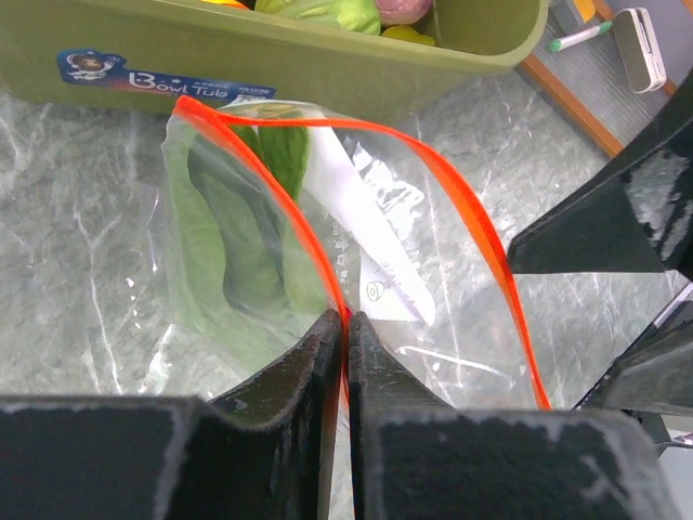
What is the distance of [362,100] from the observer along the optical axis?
0.328 metres

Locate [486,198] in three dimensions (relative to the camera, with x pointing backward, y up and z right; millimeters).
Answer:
(-483, 64, 146)

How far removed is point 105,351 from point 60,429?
322 mm

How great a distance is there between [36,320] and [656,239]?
0.349m

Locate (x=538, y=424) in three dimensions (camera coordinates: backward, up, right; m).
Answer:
(-0.033, -0.012, 0.014)

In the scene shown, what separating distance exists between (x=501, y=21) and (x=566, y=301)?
31.3 centimetres

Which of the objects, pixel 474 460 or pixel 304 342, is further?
pixel 304 342

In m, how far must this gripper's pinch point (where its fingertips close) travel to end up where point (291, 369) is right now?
0.056

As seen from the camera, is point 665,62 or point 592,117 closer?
point 592,117

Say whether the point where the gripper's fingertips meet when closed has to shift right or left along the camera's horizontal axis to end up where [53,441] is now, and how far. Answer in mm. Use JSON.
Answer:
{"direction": "left", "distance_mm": 20}

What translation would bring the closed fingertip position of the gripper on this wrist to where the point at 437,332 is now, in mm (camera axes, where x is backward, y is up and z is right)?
(-282, -48, 86)

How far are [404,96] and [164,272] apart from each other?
0.696ft

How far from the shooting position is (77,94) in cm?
29.8

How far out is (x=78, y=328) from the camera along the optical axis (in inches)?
12.37

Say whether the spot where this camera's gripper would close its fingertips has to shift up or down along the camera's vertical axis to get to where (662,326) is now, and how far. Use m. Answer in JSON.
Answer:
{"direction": "down", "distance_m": 0.066}

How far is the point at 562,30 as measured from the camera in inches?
21.94

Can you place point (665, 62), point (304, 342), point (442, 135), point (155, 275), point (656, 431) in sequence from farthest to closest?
point (665, 62) > point (656, 431) > point (442, 135) > point (155, 275) > point (304, 342)

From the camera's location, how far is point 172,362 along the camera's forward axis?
0.335 m

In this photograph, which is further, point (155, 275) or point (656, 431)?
point (656, 431)

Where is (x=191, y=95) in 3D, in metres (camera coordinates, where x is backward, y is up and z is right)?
(-0.304, 0.105, -0.100)

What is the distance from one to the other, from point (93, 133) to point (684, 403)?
0.369 metres

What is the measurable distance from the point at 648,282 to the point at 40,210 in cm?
64.4

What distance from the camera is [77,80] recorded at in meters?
0.277

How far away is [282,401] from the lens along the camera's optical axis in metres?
0.078

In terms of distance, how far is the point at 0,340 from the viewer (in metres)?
0.296

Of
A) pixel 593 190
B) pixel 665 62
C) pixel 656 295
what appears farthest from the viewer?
pixel 665 62

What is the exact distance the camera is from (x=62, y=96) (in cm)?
30.1
